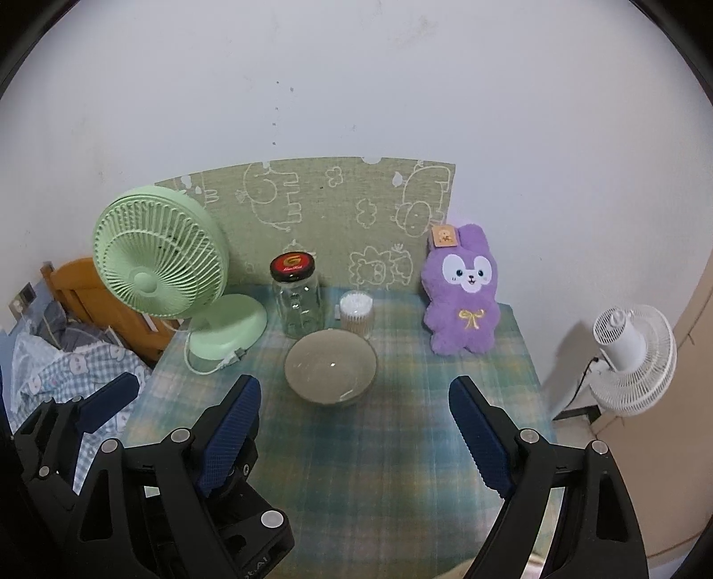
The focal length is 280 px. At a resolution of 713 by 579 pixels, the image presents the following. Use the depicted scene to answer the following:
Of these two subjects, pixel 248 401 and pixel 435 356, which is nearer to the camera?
pixel 248 401

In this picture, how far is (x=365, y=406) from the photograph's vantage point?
381 mm

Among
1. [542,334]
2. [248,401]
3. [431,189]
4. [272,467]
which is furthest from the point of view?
[542,334]

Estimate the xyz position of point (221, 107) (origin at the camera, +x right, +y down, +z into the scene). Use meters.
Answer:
(-0.228, -0.340, 0.338)

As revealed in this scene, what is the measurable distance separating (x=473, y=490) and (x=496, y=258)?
1.376ft

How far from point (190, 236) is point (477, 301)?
41.7 cm

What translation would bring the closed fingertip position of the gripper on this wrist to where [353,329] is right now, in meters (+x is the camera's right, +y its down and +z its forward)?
(-0.004, 0.004, 0.327)

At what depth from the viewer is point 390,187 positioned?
429mm

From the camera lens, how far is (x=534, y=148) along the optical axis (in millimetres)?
339

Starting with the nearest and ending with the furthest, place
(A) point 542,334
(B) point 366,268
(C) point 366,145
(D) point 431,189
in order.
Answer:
(C) point 366,145 → (D) point 431,189 → (B) point 366,268 → (A) point 542,334

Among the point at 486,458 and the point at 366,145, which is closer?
the point at 486,458

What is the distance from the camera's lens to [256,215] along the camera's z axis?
480mm

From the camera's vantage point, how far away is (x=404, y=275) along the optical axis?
54.3 cm

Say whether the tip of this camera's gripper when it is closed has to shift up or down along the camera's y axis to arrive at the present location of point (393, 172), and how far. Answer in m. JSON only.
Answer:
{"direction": "up", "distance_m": 0.255}

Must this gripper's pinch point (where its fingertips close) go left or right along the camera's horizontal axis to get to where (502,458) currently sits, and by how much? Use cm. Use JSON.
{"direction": "right", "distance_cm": 4.3}

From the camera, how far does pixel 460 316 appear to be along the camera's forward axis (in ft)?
1.359

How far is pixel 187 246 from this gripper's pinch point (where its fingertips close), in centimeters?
26.5

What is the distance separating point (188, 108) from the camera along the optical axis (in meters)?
0.330

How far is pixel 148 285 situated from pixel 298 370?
0.778 ft

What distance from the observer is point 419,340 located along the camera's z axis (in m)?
0.473

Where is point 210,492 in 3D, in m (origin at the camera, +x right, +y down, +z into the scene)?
(-0.044, 0.057, 0.060)

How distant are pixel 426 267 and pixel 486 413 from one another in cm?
39.0

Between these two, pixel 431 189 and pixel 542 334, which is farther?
pixel 542 334

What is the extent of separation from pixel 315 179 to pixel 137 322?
0.752m

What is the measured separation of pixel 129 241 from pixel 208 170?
25.8 cm

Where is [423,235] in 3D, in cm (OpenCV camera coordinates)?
(12.6, -12.8, 48.1)

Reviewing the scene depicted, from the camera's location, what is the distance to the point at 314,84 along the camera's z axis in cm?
31.9
